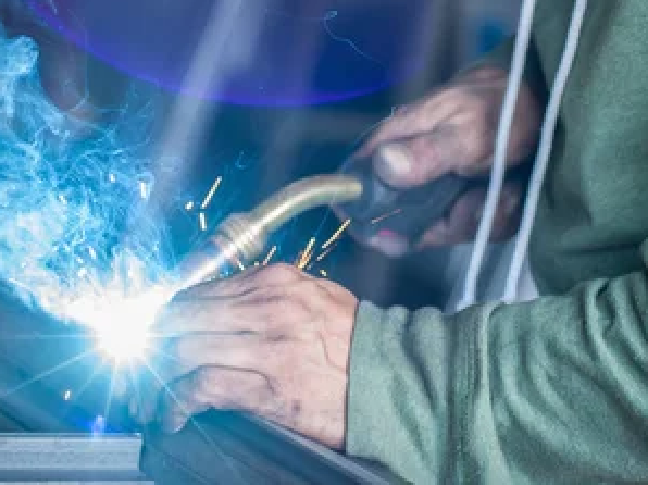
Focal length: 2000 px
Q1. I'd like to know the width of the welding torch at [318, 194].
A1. approx. 4.1cm

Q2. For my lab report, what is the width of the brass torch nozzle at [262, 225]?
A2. approx. 1.7cm

